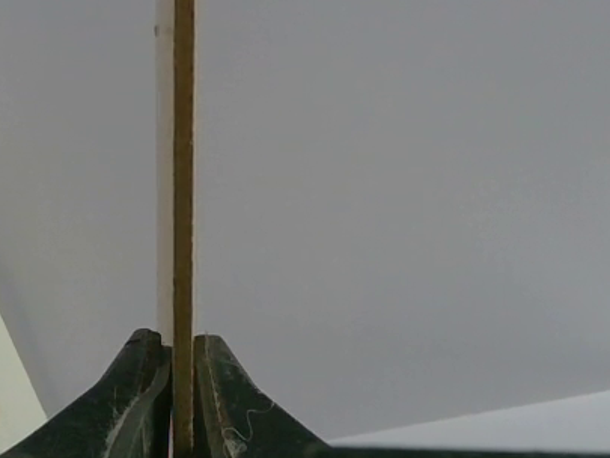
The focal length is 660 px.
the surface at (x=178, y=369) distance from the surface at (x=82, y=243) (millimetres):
724
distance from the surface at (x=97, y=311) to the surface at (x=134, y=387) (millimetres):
783
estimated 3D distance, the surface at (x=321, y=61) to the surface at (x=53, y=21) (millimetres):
290
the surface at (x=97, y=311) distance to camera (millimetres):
836
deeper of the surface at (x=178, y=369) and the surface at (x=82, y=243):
surface at (x=82, y=243)
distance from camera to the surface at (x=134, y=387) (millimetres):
99
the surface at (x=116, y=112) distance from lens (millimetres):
719
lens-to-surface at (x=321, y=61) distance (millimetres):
736
